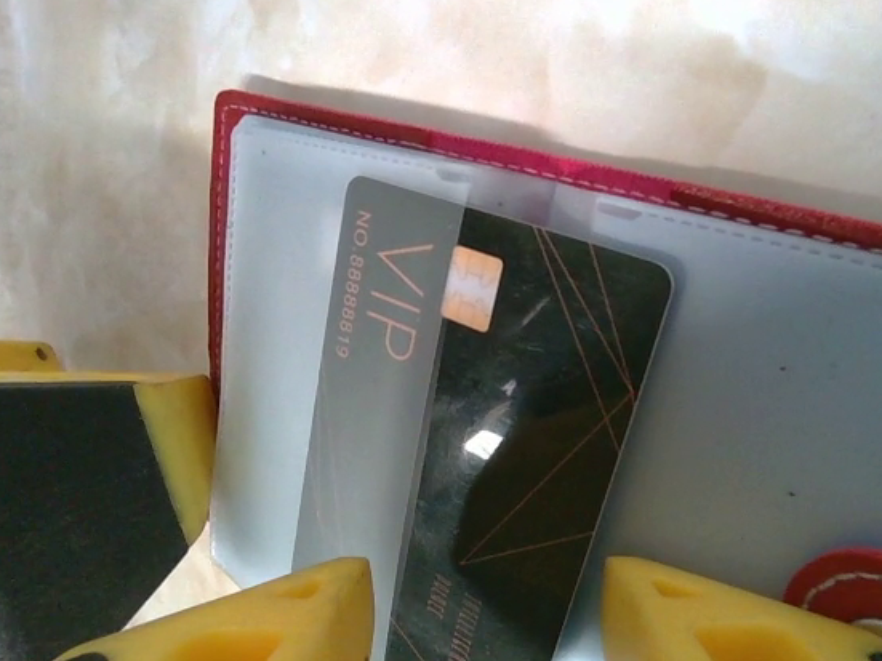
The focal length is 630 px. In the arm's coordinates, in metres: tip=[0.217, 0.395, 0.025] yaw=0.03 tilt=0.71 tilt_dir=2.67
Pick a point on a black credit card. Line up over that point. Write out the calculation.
Black credit card: pixel (509, 440)
Where the gripper would land: (507, 576)
Gap right in the image: about 0.001 m
Gap up in the image: about 0.022 m
Image right, in the arm's axes = (cos(yaw), sin(yaw)) = (cos(0.03), sin(0.03)) = (1.000, 0.030)
Image up, in the arm's axes = (-sin(yaw), cos(yaw)) = (-0.030, 1.000)
Move = gap right * image right + gap up * image up = 0.001 * (1.000, 0.030) + 0.022 * (-0.030, 1.000) = (0.000, 0.022) m
New position = tip + move = (0.217, 0.395) + (0.000, 0.022) = (0.217, 0.417) m
Distance to move = sqrt(0.000^2 + 0.022^2) = 0.022 m
Lined up already (within 0.02 m)? 0.022 >= 0.02, so no
